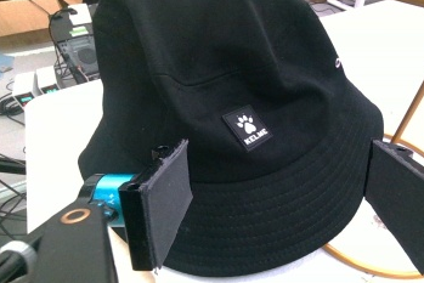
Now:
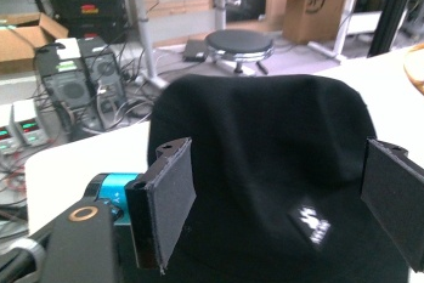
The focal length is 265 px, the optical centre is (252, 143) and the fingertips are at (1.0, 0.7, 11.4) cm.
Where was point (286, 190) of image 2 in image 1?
[227, 100]
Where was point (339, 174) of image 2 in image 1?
[280, 84]
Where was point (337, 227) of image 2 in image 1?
[280, 138]
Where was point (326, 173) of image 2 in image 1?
[265, 81]
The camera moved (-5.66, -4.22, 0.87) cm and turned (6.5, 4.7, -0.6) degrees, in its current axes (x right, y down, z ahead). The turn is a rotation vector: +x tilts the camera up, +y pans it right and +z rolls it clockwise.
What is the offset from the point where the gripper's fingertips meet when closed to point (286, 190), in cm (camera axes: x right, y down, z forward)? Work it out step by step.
Same point in image 1: (227, 100)
Lens distortion: small
Corrected for the turn = (227, 100) rotated by (-6.5, -4.7, 0.6) degrees = (206, 130)
Parallax in x = 206 − 286 = -80 px
Pixels from centre = 206 − 252 = -46 px
Depth = (focal length × move right − pixels from centre × move ahead) ÷ parallax = (265 × (-5.66) − (-46) × 0.87) ÷ (-80) = (-1499.9 − (-40.02)) ÷ (-80) = -1459.88 ÷ (-80) = 18.2 cm
Right of the camera = (x − centre x) × depth ÷ focal length = (286 − 252) × 18.2 ÷ 265 = 2.3 cm
Down from the camera = (y − centre y) × depth ÷ focal length = (190 − 143) × 18.2 ÷ 265 = 3.2 cm
Offset = (right, down, depth) − fingertips = (2.3, 3.2, 18.2) − (1.0, 0.7, 11.4) = (1.3, 2.5, 6.8) cm
Would the fingertips close on that exact spot? no
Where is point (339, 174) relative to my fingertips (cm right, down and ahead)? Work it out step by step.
Same point in image 1: (280, 84)
Lens distortion: small
Corrected for the turn = (280, 84) rotated by (-6.5, -4.7, 0.6) degrees = (258, 115)
Parallax in x = 258 − 339 = -81 px
Pixels from centre = 258 − 252 = 6 px
Depth = (focal length × move right − pixels from centre × move ahead) ÷ parallax = (265 × (-5.66) − 6 × 0.87) ÷ (-81) = (-1499.9 − 5.22) ÷ (-81) = -1505.12 ÷ (-81) = 18.6 cm
Right of the camera = (x − centre x) × depth ÷ focal length = (339 − 252) × 18.6 ÷ 265 = 6.1 cm
Down from the camera = (y − centre y) × depth ÷ focal length = (174 − 143) × 18.6 ÷ 265 = 2.2 cm
Offset = (right, down, depth) − fingertips = (6.1, 2.2, 18.6) − (1.0, 0.7, 11.4) = (5.1, 1.5, 7.2) cm
Would the fingertips close on that exact spot? no
